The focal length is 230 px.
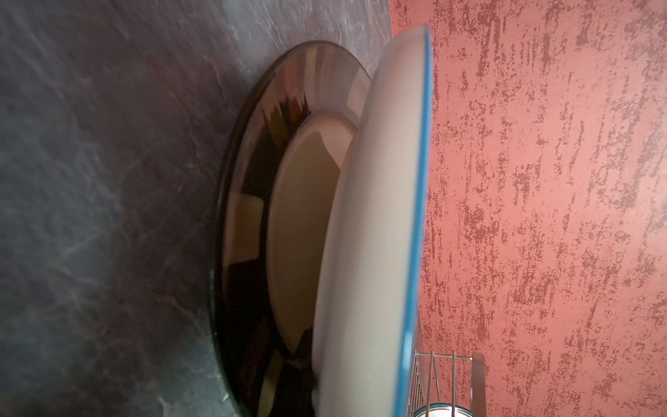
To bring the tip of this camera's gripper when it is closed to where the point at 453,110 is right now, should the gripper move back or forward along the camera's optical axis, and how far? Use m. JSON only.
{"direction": "forward", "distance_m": 0.264}

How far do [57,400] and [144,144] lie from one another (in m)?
0.070

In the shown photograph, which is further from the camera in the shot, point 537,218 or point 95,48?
point 537,218

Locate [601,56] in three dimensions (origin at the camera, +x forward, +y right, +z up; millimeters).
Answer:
(268, 310, 161)

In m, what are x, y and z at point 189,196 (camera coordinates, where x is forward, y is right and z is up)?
(0.090, -0.054, 0.004)

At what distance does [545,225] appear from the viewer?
367 mm

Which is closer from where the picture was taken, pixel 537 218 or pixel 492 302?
pixel 537 218

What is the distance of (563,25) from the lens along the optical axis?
271mm

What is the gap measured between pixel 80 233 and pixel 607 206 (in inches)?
20.44

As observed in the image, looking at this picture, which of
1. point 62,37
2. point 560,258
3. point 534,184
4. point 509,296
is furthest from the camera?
point 509,296

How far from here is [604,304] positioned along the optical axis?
0.375 m

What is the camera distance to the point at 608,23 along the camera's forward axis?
256mm

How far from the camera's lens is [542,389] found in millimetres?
508

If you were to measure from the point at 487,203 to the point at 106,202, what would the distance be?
461mm

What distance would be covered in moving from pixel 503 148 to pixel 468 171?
2.15 inches

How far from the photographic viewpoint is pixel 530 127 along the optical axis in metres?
0.324

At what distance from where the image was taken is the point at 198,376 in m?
0.094

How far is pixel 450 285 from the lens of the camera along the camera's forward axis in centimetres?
49.7

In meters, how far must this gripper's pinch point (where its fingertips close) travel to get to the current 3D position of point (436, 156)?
0.378

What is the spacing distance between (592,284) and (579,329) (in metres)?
0.098

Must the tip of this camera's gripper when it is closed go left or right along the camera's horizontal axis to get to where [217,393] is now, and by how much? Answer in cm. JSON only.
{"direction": "left", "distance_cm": 4.9}

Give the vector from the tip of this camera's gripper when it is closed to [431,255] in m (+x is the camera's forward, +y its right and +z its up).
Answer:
(0.394, 0.211, -0.043)

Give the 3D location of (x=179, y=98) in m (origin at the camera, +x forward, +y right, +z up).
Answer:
(0.087, -0.056, 0.038)

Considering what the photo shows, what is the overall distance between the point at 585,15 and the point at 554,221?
24.8 centimetres

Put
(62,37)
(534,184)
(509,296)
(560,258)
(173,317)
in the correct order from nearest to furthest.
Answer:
(62,37) < (173,317) < (534,184) < (560,258) < (509,296)

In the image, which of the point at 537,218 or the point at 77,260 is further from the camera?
the point at 537,218

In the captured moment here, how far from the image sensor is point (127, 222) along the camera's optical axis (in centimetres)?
7.4
